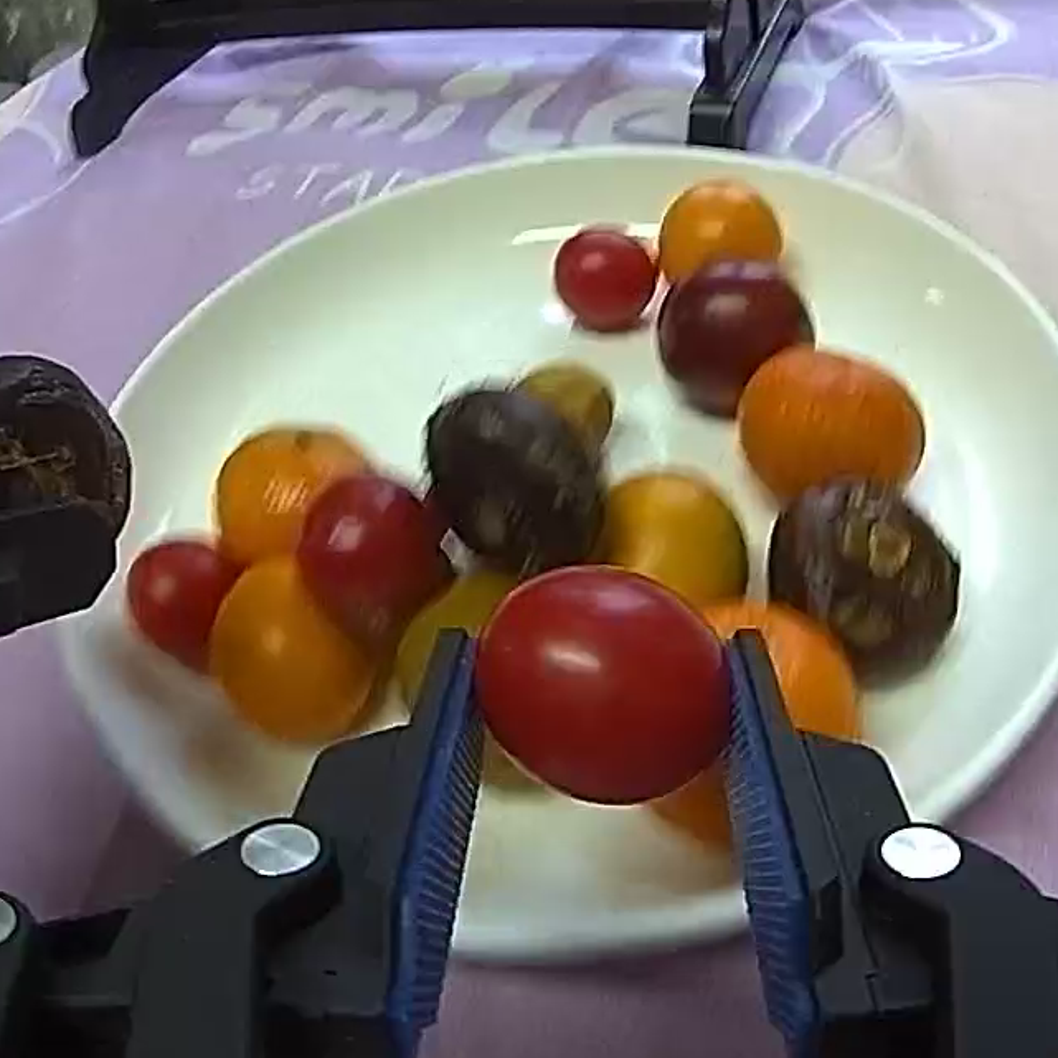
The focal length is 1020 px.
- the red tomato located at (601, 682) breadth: 0.03 m
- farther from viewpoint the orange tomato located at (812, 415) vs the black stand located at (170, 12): the black stand
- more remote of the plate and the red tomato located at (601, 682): the plate
